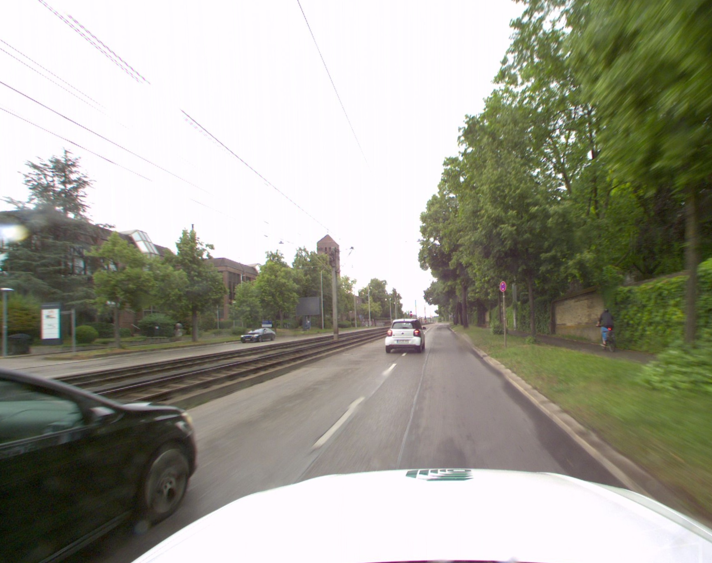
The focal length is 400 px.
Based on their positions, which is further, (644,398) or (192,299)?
(192,299)

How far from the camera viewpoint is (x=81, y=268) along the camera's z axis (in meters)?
40.1

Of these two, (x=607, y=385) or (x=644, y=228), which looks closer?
(x=607, y=385)

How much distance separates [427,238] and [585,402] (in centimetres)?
3043

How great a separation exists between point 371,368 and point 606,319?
879cm

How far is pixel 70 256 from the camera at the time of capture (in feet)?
124

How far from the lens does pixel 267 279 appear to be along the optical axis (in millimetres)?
55993

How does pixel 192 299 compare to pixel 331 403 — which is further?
pixel 192 299

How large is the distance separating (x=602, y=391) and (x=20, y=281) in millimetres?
39645

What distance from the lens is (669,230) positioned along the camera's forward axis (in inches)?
576

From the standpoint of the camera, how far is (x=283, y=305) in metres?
56.4

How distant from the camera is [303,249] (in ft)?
252

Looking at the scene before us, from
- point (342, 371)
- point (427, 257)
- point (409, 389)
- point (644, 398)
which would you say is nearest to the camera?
point (644, 398)

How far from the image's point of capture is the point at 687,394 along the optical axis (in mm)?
4817

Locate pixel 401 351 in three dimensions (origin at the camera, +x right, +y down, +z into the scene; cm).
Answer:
(229, 327, 1877)

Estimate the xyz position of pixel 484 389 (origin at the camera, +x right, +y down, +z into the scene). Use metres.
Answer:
(2.74, 2.26, 8.00)

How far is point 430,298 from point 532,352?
182ft

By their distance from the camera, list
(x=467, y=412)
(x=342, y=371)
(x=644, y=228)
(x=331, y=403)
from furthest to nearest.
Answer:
1. (x=644, y=228)
2. (x=342, y=371)
3. (x=331, y=403)
4. (x=467, y=412)

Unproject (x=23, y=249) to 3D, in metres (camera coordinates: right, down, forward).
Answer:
(-24.99, -2.18, 36.98)

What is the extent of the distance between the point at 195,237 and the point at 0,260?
1616 cm

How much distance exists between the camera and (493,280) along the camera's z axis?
23.0 meters

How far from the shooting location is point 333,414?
669 cm

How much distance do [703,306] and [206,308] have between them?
1552 inches
